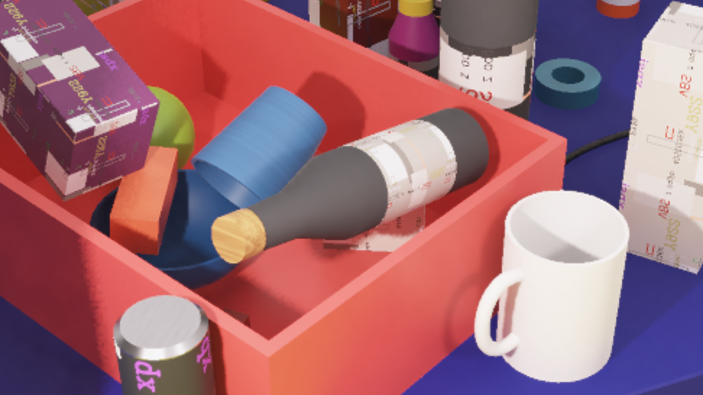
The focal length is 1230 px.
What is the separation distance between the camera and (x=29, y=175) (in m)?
1.047

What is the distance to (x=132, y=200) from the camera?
2.960ft

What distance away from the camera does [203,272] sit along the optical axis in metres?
0.891

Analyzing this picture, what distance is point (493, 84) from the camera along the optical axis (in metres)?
0.951

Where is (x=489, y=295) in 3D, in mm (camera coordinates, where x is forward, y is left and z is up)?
(804, -91, -65)

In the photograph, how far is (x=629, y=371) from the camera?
86.1 cm

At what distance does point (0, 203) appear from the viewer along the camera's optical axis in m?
0.862

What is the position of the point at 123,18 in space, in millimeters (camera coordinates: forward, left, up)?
(1052, 190, 151)

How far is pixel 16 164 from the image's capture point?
1032mm

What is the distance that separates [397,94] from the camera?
977 millimetres

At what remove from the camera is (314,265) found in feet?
3.136

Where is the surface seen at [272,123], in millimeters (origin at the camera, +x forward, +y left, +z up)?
(883, 56, 53)
